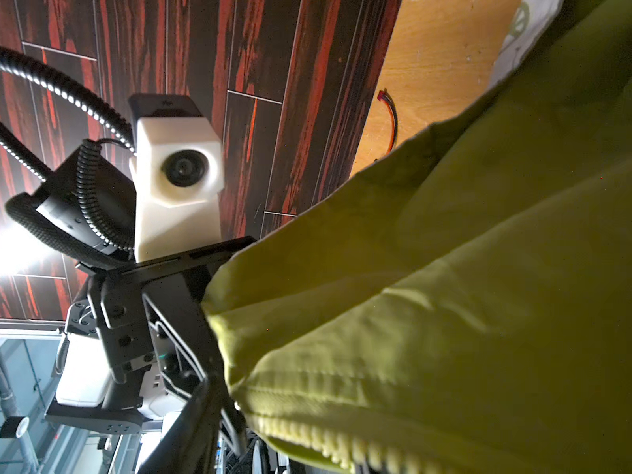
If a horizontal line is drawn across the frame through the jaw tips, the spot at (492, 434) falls below it.
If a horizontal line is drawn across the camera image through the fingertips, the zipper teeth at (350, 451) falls below it.
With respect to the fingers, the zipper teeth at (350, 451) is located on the right.
